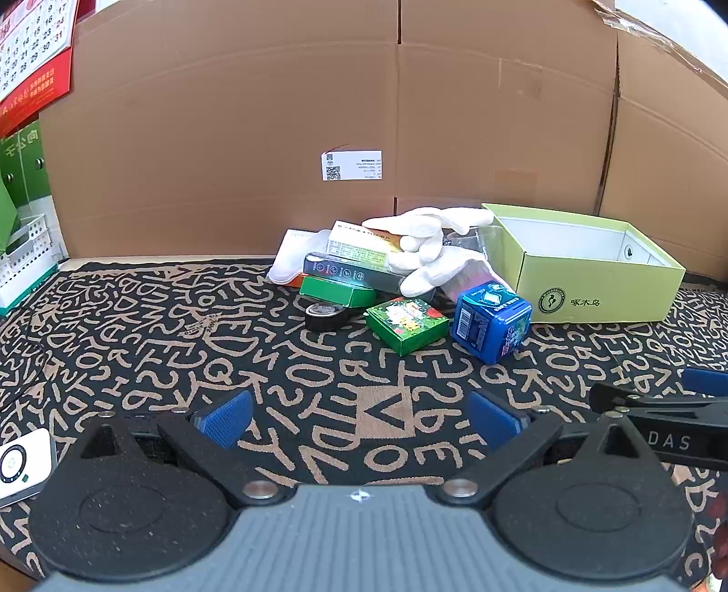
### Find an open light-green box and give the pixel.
(587, 291)

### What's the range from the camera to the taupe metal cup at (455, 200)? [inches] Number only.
Can't see any taupe metal cup

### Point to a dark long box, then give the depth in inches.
(350, 270), 14.5 inches

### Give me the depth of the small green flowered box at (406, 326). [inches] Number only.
12.5

